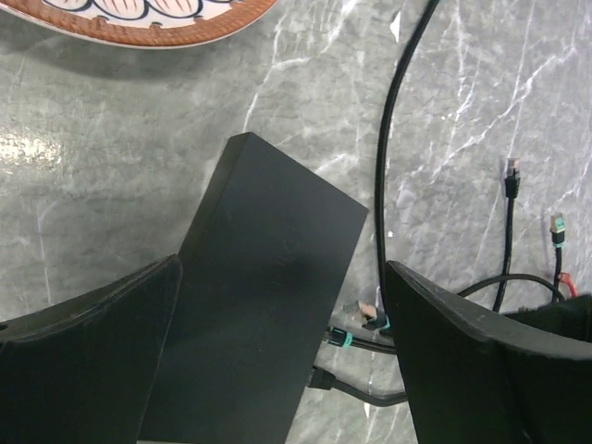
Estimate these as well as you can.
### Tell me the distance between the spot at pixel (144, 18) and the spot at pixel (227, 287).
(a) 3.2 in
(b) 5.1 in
b

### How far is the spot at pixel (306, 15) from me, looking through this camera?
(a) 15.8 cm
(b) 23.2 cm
b

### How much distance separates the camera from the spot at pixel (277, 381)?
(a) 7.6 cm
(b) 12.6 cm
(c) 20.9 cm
c

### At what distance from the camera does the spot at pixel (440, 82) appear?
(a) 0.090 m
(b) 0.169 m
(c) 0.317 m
c

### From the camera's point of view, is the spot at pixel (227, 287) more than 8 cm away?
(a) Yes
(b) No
a

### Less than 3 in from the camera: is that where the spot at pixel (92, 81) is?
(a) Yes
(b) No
b

